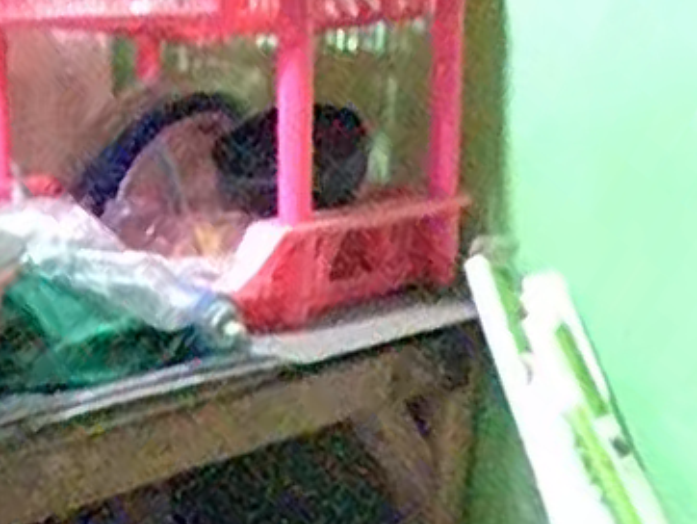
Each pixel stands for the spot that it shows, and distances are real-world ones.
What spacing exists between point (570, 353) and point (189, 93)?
1.586ft

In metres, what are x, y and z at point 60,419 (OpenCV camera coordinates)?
(-0.198, 0.108, 0.823)

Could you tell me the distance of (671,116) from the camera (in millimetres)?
1097

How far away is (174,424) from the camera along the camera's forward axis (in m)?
0.920

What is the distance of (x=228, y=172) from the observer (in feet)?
3.666

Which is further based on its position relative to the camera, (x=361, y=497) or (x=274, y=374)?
(x=361, y=497)

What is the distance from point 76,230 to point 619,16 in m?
0.532

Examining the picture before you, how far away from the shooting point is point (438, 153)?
1.178m

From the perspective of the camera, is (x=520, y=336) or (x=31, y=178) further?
(x=31, y=178)

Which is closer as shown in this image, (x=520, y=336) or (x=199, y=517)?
(x=199, y=517)

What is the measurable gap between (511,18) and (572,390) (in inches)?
13.87

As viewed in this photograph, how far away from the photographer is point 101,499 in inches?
34.14

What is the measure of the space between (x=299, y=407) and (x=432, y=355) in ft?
0.521

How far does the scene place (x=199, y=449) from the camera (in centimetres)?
94.1

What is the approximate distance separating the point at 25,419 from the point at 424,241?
0.485 m

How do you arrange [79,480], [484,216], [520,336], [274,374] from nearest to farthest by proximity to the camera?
[79,480] → [274,374] → [520,336] → [484,216]

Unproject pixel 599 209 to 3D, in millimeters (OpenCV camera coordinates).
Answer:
(235, -50, 1148)

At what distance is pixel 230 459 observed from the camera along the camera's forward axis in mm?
979

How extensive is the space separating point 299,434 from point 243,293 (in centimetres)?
13.2

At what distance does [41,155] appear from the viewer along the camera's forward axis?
1.263m

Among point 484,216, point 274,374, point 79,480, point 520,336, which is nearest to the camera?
point 79,480

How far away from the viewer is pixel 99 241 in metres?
0.925

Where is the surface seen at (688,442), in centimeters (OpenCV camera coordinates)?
(31.3, 16.6, 113.9)
